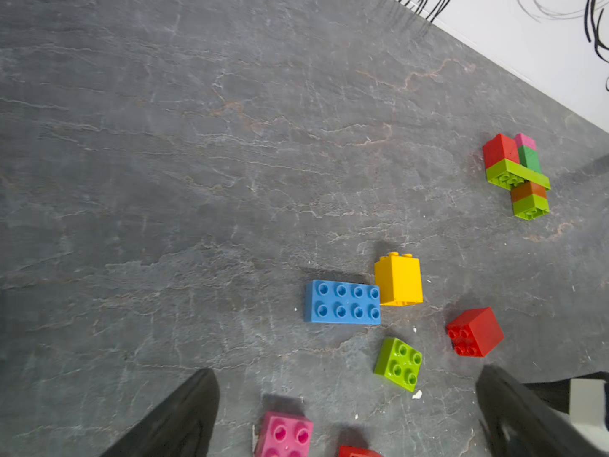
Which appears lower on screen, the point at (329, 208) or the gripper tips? The gripper tips
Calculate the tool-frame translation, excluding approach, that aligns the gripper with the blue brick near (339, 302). 0.006m to the left, then 0.069m down
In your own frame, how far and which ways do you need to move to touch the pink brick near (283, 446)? 0.042m to the left, then 0.117m down, then 0.044m forward
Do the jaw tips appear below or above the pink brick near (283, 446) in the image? Above
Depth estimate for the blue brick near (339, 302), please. Approximately 0.235m
